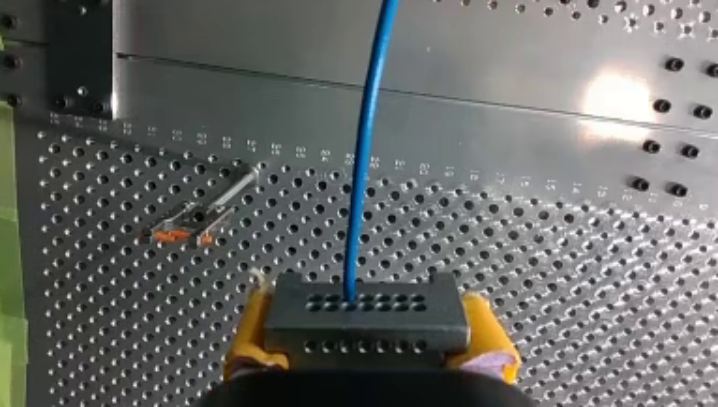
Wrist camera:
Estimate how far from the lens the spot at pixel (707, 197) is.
17.4in

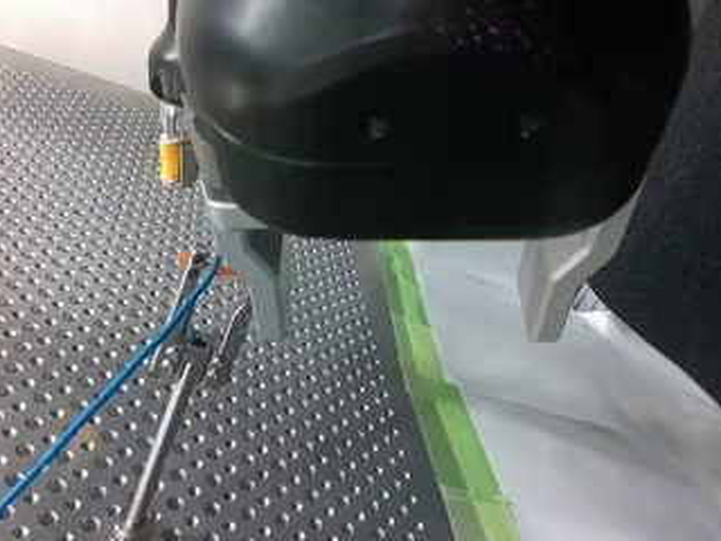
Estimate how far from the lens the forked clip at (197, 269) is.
10.5in

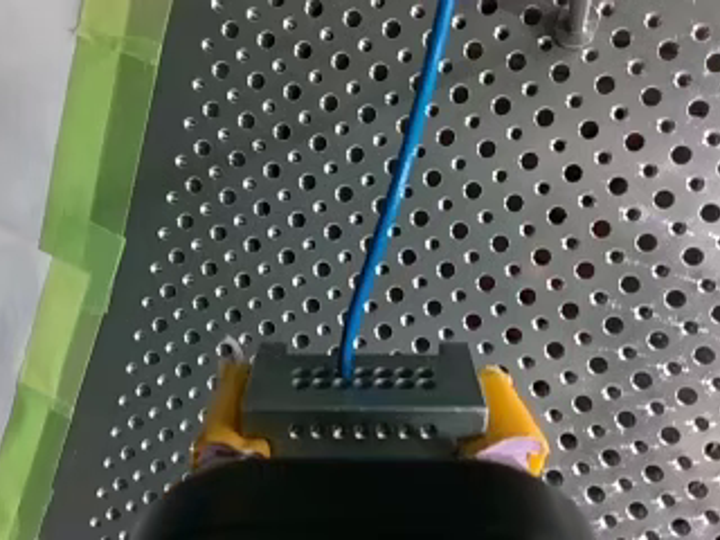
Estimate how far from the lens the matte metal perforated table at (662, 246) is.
12.0in

